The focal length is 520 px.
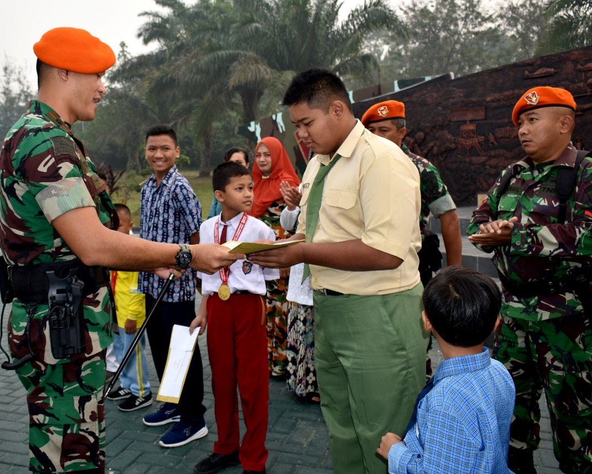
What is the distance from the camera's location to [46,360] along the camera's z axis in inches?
85.9

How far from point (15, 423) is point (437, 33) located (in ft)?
113

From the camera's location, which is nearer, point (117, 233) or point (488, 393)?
point (488, 393)

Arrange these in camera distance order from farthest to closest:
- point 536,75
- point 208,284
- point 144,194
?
point 536,75
point 144,194
point 208,284

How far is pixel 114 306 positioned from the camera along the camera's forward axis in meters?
2.66

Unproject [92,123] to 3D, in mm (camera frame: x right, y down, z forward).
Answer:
(-14515, -8126, 36887)

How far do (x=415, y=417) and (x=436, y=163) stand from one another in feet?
28.9

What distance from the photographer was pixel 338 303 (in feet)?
7.49

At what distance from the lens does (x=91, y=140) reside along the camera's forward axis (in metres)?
37.0

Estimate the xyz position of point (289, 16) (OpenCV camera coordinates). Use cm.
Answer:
(-28, -872, 2042)

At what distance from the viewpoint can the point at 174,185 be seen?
12.1ft

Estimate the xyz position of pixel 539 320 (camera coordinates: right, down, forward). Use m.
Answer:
(1.22, 0.42, 2.59)

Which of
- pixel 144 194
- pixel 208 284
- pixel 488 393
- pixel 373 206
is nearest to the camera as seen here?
pixel 488 393

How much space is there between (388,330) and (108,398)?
10.3ft

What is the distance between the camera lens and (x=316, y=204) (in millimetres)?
2394

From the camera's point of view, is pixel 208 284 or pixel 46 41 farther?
pixel 208 284

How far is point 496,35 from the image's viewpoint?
3120 centimetres

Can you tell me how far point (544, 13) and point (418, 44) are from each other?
60.7ft

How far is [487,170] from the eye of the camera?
31.1 feet

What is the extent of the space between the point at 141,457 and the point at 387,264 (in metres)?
2.33

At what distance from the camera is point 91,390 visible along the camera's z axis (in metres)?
2.27

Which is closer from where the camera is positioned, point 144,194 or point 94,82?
point 94,82

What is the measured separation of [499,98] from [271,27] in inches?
570
